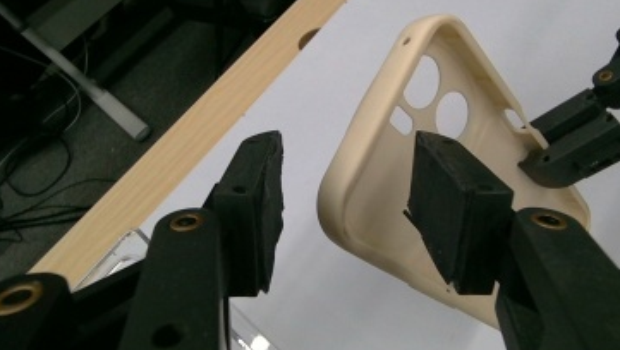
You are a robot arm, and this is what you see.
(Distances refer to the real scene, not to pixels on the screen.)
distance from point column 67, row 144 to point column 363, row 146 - 1661 millimeters
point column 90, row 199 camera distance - 1299 millimeters
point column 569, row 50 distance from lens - 349 millimeters
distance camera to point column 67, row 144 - 1462 millimeters
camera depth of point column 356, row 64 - 415 millimeters
